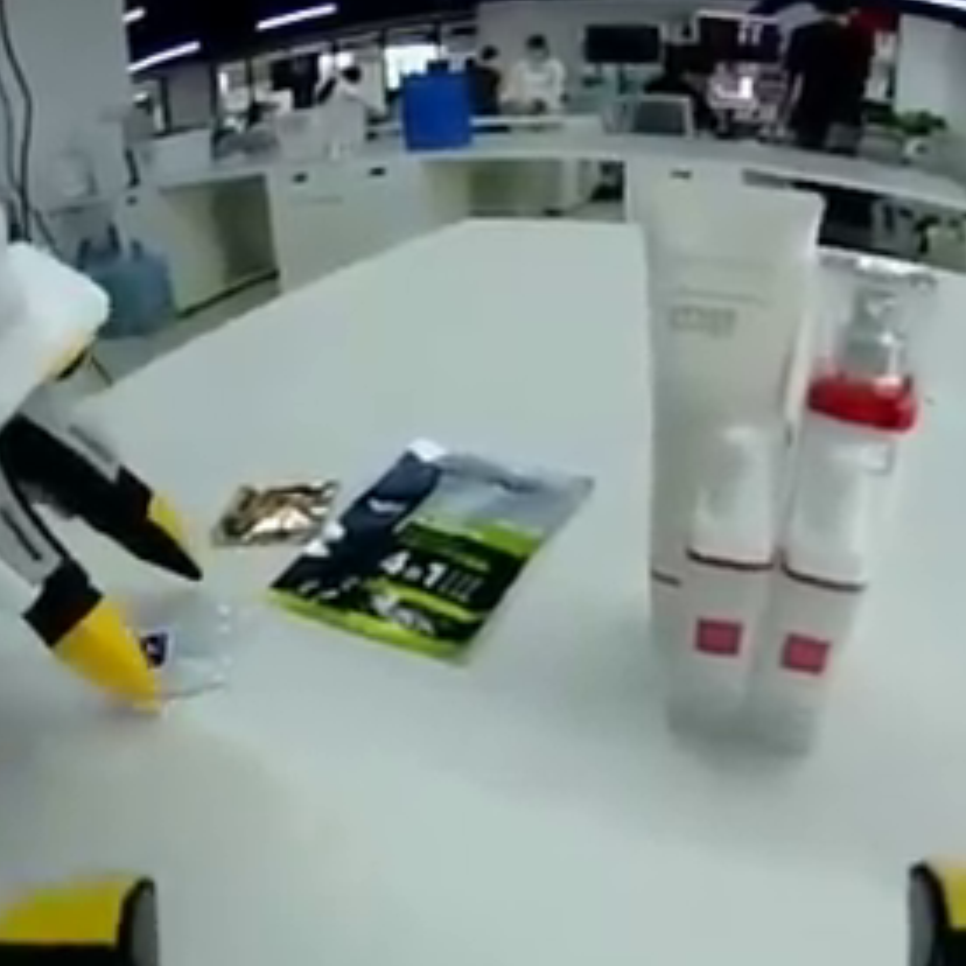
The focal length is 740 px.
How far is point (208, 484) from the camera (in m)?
0.440
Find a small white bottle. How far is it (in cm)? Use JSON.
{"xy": [736, 505], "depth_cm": 21.0}
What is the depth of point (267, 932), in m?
0.201
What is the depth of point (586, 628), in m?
0.317
